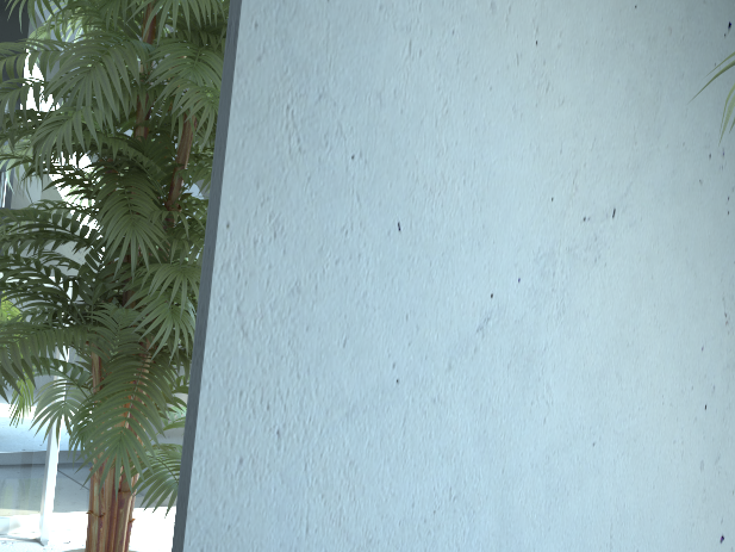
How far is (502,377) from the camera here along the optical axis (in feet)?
5.46

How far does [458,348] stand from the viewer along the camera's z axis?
5.27 ft

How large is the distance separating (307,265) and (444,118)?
0.32 meters

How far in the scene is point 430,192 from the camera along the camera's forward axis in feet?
5.09

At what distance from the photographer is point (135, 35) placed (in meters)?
1.29

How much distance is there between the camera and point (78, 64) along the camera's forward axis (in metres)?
1.25

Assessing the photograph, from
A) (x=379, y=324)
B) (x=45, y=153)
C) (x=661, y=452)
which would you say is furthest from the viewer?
(x=661, y=452)

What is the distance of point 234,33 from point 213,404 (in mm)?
475

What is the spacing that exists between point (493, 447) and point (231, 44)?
2.44 ft

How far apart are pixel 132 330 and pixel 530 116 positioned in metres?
0.72

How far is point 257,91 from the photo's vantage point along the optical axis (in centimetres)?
137

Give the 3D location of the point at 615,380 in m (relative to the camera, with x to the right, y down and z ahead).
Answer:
(0.43, 0.18, 1.82)

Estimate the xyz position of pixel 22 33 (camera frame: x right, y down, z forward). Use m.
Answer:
(-0.39, -0.27, 1.21)

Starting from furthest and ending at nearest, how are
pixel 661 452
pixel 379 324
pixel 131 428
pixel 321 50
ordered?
pixel 661 452, pixel 379 324, pixel 321 50, pixel 131 428

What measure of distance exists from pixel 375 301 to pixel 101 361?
0.40 metres

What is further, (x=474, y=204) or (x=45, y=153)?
(x=474, y=204)

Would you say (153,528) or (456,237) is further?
(456,237)

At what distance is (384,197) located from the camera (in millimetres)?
1502

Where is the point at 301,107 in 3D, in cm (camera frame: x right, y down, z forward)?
(-9, -22, 141)

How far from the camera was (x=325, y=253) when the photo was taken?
1451mm

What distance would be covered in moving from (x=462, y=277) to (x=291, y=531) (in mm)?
454

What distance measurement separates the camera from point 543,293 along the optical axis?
5.59ft
